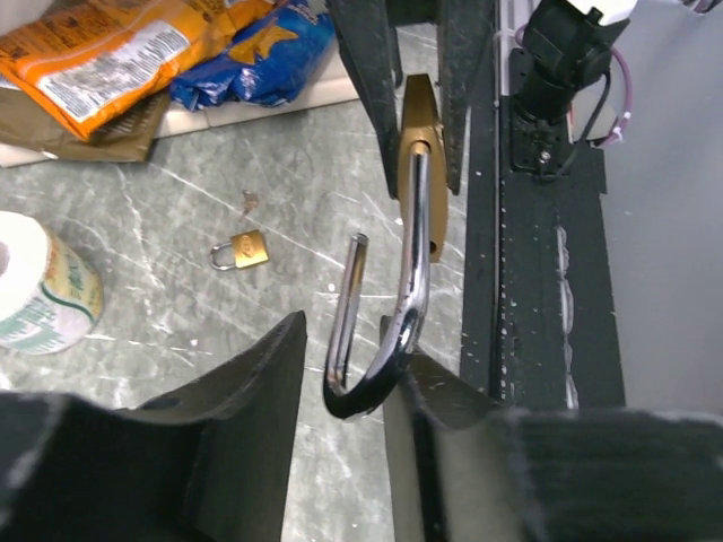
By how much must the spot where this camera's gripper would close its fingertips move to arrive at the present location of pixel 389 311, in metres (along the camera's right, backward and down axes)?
(0.035, -0.293, 0.019)

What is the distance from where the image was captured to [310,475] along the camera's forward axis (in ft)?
1.244

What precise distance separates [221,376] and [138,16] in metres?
0.546

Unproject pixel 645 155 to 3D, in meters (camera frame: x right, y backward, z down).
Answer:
(0.348, -0.533, -0.144)

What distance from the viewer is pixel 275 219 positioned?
47.8 centimetres

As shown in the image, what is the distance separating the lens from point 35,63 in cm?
43.3

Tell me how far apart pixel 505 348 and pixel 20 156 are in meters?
0.551

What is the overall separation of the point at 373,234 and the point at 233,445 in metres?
0.415

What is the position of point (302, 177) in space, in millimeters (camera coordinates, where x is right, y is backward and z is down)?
(-66, -502, -109)

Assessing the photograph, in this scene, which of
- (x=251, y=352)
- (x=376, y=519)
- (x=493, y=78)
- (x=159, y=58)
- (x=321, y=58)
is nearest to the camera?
(x=251, y=352)

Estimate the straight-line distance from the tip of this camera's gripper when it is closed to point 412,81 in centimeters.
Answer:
8.7

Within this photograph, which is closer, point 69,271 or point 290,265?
point 69,271

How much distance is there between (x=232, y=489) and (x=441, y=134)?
5.04 inches

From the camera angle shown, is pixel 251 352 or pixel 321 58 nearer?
pixel 251 352

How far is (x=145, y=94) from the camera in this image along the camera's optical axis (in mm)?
455

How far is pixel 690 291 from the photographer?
461mm

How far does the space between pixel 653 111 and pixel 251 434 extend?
66.9 centimetres

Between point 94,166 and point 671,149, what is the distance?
686 millimetres

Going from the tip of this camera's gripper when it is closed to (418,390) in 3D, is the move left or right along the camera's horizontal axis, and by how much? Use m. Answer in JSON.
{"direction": "right", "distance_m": 0.017}

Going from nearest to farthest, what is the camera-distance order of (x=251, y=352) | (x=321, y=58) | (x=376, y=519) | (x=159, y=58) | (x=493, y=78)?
(x=251, y=352)
(x=376, y=519)
(x=159, y=58)
(x=321, y=58)
(x=493, y=78)

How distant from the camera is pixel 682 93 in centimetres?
57.8

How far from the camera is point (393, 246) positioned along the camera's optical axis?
1.548 ft

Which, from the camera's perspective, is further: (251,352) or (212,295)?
(212,295)

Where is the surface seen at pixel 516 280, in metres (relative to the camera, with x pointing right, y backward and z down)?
(0.163, -0.460, 0.007)

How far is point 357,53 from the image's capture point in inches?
5.72

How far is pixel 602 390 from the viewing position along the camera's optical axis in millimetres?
416

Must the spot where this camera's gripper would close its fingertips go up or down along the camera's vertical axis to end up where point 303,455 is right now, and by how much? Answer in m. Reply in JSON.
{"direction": "down", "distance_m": 0.141}
